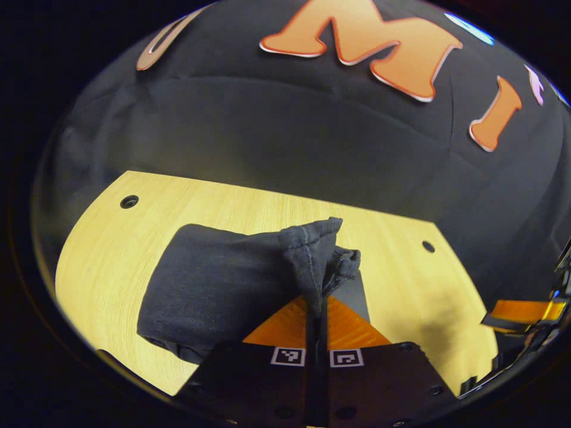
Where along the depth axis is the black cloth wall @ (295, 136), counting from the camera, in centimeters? 38.7 cm.
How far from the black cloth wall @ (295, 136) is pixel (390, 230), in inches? 15.0 in.
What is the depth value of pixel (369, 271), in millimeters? 351 mm.
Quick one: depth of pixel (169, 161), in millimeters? 491 mm.
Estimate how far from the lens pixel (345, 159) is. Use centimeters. 40.7 cm.
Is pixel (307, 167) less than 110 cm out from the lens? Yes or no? Yes.
